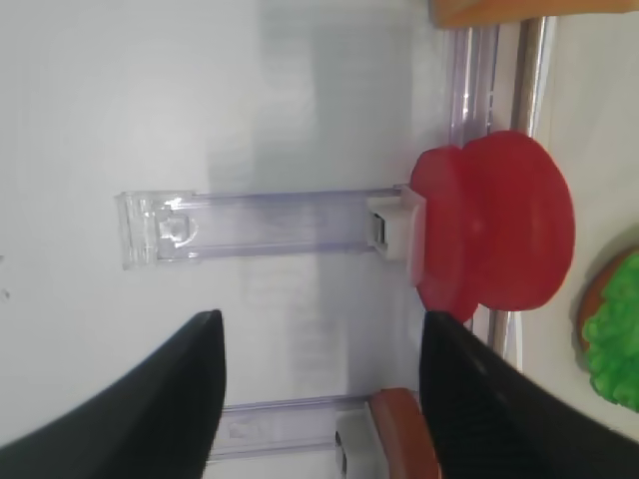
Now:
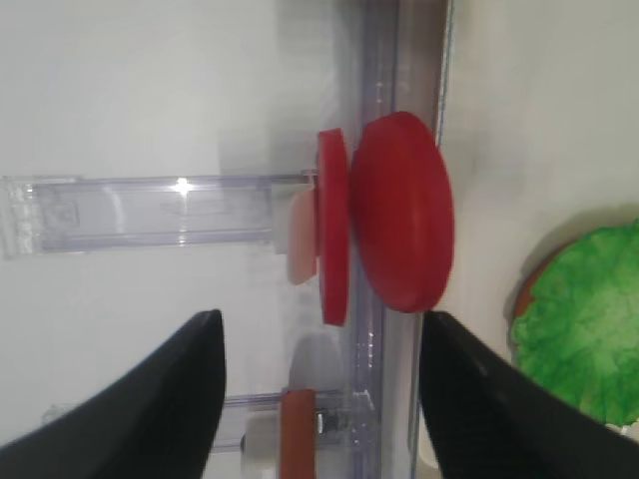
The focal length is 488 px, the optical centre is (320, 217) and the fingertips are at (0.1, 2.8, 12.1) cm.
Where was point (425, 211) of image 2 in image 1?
[545, 217]
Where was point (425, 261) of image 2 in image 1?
[546, 262]
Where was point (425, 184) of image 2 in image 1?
[547, 192]
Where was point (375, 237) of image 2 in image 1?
[489, 242]
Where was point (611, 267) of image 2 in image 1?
out of view
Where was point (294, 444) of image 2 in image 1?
[410, 435]
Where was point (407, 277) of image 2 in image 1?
[525, 278]
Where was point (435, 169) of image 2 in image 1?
[555, 178]
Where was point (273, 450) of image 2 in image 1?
[371, 445]
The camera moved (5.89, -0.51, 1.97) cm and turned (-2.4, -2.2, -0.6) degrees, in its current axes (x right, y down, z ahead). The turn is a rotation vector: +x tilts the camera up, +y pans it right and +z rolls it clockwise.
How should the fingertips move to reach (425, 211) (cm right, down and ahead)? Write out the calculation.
In image 1: (545, 217)
Lens distortion: small
Without the rotation = (545, 217) rotated by (2.4, 2.2, 0.6) degrees = (568, 199)
Parallax in x = 568 − 425 = 143 px
Pixels from centre = 568 − 320 = 248 px
Depth = (focal length × move right − pixels from centre × move ahead) ÷ parallax = (488 × 5.89 − 248 × 1.97) ÷ 143 = (2874.32 − 488.56) ÷ 143 = 2385.76 ÷ 143 = 16.7 cm
Right of the camera = (x − centre x) × depth ÷ focal length = (425 − 320) × 16.7 ÷ 488 = 3.6 cm
Down from the camera = (y − centre y) × depth ÷ focal length = (211 − 217) × 16.7 ÷ 488 = -0.2 cm
Offset = (right, down, depth) − fingertips = (3.6, -0.2, 16.7) − (0.1, 2.8, 12.1) = (3.5, -3.0, 4.6) cm
If I closed now, would that point be between the fingertips? no
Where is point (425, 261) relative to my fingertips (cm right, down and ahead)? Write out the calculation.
In image 1: (546, 262)
Lens distortion: small
Without the rotation = (546, 262) rotated by (2.4, 2.2, 0.6) degrees = (568, 245)
Parallax in x = 568 − 425 = 143 px
Pixels from centre = 568 − 320 = 248 px
Depth = (focal length × move right − pixels from centre × move ahead) ÷ parallax = (488 × 5.89 − 248 × 1.97) ÷ 143 = (2874.32 − 488.56) ÷ 143 = 2385.76 ÷ 143 = 16.7 cm
Right of the camera = (x − centre x) × depth ÷ focal length = (425 − 320) × 16.7 ÷ 488 = 3.6 cm
Down from the camera = (y − centre y) × depth ÷ focal length = (261 − 217) × 16.7 ÷ 488 = 1.5 cm
Offset = (right, down, depth) − fingertips = (3.6, 1.5, 16.7) − (0.1, 2.8, 12.1) = (3.5, -1.3, 4.6) cm
If I closed now, would that point be between the fingertips? no
